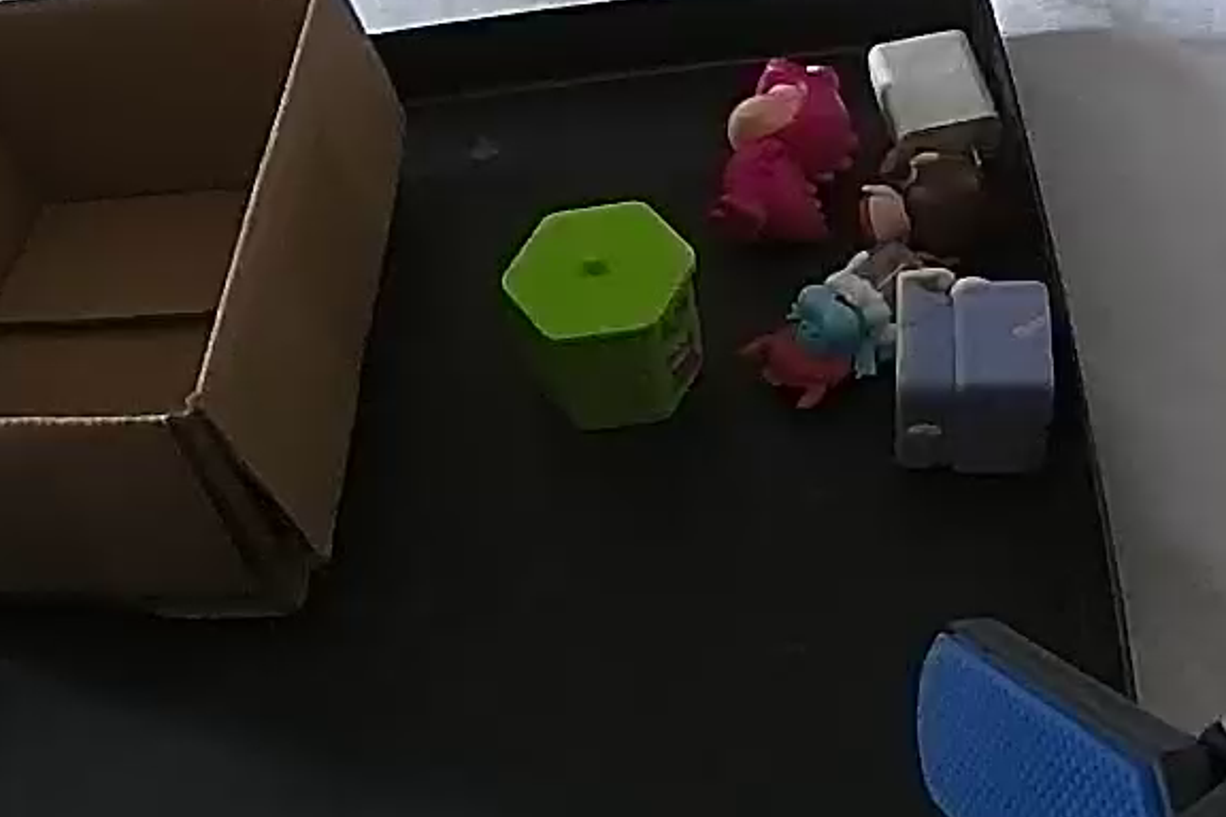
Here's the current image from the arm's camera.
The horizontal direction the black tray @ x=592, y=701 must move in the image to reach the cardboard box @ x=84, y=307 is left.
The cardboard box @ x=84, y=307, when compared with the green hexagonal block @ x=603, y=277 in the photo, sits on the left.
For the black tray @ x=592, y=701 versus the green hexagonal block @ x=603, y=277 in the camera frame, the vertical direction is down.
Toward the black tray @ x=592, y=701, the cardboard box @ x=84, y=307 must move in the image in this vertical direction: down.
